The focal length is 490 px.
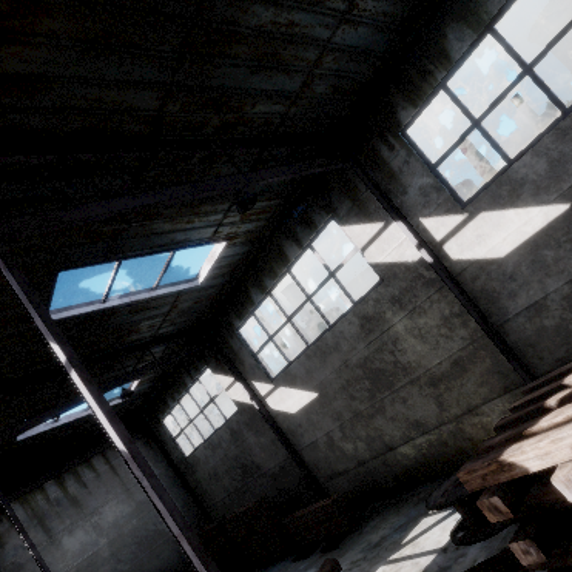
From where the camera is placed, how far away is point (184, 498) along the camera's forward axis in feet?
68.5

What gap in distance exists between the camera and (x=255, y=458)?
57.0 feet

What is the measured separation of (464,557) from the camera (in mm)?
7558

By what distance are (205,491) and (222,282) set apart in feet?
35.3

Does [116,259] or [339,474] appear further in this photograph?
[339,474]

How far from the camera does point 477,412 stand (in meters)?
11.3

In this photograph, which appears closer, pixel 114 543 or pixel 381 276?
pixel 381 276

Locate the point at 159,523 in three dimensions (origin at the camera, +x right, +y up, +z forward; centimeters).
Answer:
(-547, -1027, 1971)

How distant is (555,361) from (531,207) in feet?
9.99

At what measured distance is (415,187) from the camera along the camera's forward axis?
10.9 meters

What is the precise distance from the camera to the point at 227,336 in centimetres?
1642

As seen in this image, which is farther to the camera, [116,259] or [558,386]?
[116,259]

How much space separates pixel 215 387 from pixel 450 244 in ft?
125

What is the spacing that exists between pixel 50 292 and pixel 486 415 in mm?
9960

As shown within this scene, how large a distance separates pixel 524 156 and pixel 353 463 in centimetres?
917

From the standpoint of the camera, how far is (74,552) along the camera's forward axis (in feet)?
57.3

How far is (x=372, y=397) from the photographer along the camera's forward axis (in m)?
13.1

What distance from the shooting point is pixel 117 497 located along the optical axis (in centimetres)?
1951

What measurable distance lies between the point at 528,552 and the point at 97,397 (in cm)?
452

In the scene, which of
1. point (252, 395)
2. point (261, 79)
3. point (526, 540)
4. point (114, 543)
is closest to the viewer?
point (526, 540)

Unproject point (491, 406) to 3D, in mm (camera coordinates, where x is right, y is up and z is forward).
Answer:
(4577, -2759, 11023)

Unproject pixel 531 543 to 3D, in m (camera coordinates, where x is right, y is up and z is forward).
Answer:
(2.14, -2.26, 4.12)

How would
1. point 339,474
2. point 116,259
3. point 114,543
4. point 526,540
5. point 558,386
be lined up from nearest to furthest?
point 526,540, point 558,386, point 116,259, point 339,474, point 114,543
